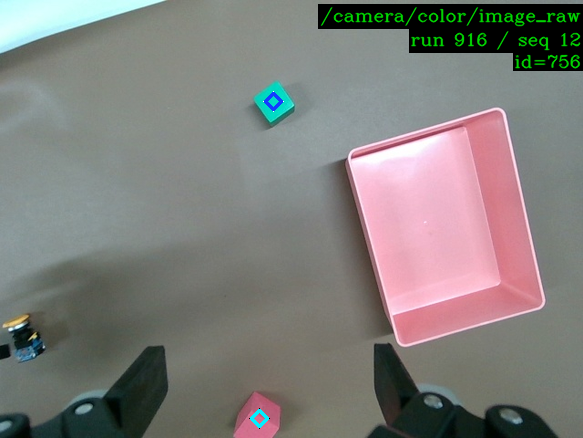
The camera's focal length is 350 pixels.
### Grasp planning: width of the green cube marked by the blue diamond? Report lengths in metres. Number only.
0.052

